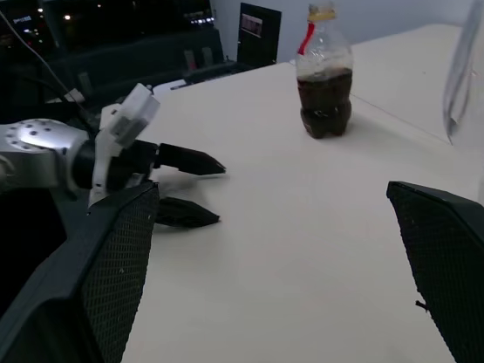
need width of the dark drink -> I'd estimate 6.8cm.
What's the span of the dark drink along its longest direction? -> Around 15.4cm long.
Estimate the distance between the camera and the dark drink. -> The camera is 40.5cm from the dark drink.
